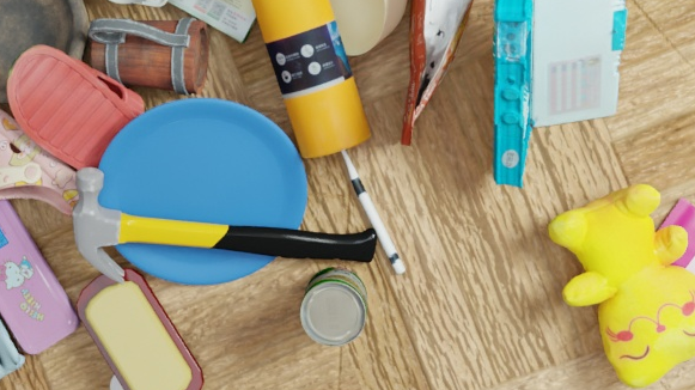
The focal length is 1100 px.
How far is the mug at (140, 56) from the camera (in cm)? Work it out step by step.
Opposite edges: (87, 50), (208, 57)
Actual size: about 12.7 cm
Size in the image = sqrt((208 - 87)^2 + (57 - 50)^2) = 121 px
Depth = focal length * actual size / size in the image = 1100 * 12.7 / 121 = 115.5 cm
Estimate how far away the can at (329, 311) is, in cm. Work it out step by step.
Opposite edges: (333, 267), (333, 346)
Actual size: about 8.2 cm
Size in the image = 346 - 267 = 79 px
Depth = focal length * actual size / size in the image = 1100 * 8.2 / 79 = 114.2 cm
